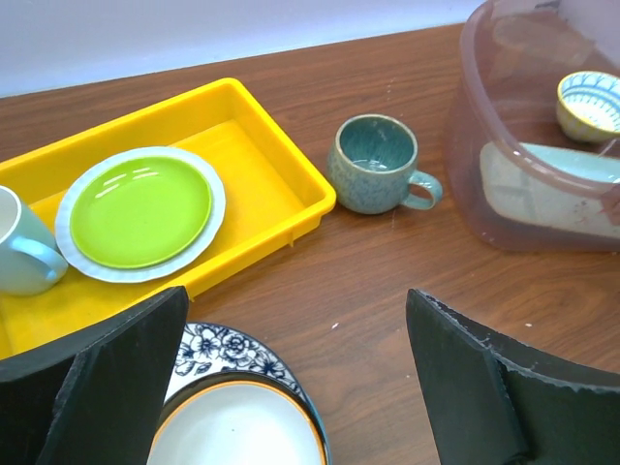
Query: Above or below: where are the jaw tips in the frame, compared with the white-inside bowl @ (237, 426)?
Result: above
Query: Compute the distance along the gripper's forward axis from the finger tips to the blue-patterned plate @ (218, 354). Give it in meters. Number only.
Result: 0.065
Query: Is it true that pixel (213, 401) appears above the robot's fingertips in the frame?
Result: no
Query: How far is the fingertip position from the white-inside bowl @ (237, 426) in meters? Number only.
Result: 0.167
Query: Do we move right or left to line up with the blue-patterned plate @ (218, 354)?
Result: left
